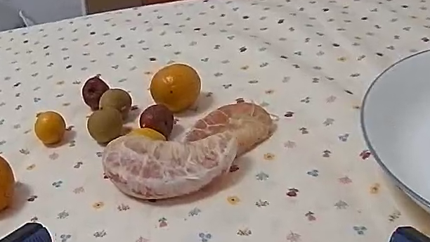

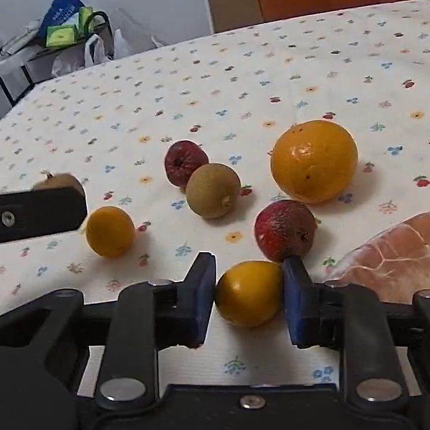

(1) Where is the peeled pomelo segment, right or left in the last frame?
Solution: Right
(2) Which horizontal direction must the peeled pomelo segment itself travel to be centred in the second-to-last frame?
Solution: Right
